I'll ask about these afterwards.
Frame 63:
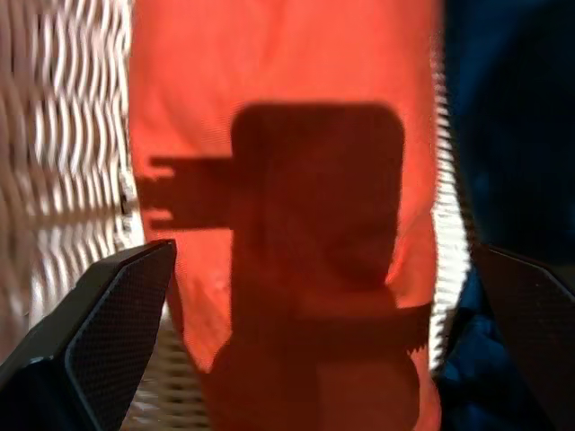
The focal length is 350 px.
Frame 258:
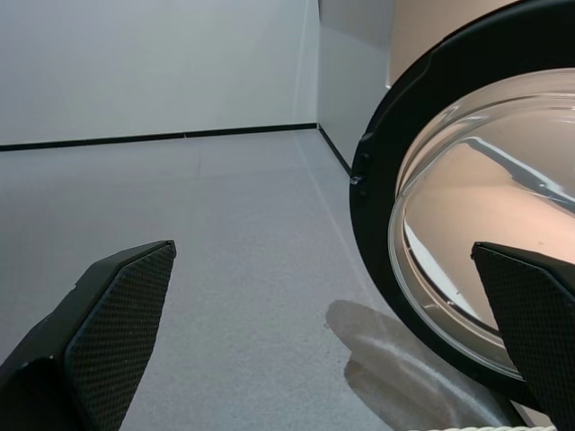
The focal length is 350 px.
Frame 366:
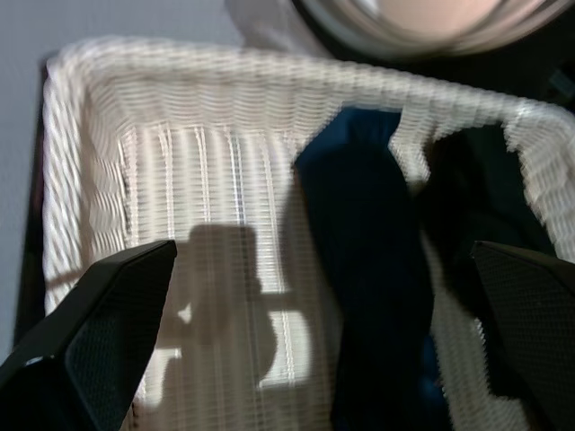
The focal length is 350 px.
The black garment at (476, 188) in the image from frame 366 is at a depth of 30.1 cm.
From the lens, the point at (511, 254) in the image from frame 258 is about 8.9 cm away.
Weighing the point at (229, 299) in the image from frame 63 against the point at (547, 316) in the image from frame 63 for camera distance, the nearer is the point at (547, 316) in the image from frame 63.
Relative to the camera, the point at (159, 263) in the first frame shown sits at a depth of 9.9 cm.
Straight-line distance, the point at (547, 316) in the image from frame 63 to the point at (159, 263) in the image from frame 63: 9.5 cm.
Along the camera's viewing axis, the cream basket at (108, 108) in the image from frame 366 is 22.5 cm out.
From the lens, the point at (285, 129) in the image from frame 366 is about 29.2 cm away.
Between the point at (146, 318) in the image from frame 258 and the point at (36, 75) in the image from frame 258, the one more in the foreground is the point at (146, 318) in the image from frame 258.
